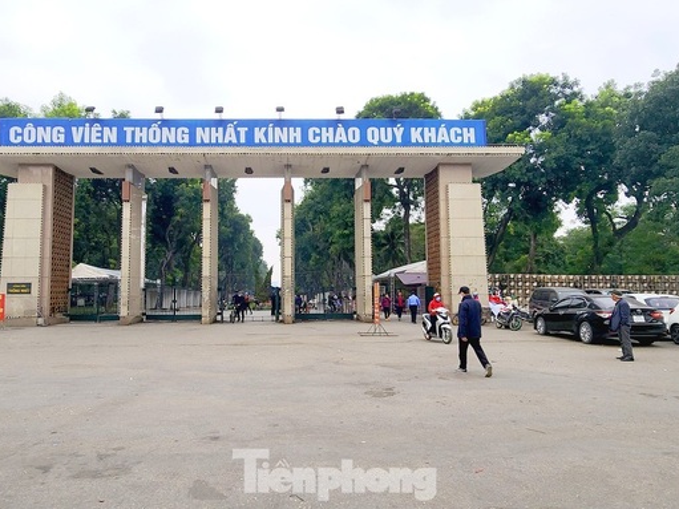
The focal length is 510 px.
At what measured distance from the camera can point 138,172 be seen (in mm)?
23931

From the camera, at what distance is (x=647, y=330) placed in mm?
13653

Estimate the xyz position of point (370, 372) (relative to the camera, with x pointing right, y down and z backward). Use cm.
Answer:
(57, 221, -957)

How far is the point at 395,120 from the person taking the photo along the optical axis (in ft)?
73.9

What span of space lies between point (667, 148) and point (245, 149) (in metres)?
21.4

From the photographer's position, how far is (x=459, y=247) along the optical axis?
22.3m

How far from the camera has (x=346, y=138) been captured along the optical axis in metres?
22.5

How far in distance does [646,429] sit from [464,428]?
201 centimetres

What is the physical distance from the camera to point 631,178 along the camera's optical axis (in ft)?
90.9

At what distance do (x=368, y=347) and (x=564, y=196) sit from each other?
22031 mm

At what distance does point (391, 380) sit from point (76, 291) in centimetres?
2317

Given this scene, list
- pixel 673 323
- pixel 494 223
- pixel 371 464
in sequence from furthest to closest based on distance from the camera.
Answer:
1. pixel 494 223
2. pixel 673 323
3. pixel 371 464

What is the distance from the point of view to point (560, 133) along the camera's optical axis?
29.3 m

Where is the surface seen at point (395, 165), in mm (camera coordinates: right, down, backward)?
(2569, -4100, -23586)

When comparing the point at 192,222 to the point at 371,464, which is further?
the point at 192,222

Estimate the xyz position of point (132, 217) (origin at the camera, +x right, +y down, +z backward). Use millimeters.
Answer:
(-9244, -1664, -22761)

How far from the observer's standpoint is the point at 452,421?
6009mm

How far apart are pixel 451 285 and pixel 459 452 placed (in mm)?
17505

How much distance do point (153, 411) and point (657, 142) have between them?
28792mm

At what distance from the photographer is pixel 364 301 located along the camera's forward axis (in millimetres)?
23246

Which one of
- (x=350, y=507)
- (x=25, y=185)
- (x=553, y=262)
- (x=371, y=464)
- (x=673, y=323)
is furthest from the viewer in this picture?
(x=553, y=262)

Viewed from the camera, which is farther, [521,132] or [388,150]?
[521,132]

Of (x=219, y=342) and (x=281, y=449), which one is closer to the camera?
(x=281, y=449)
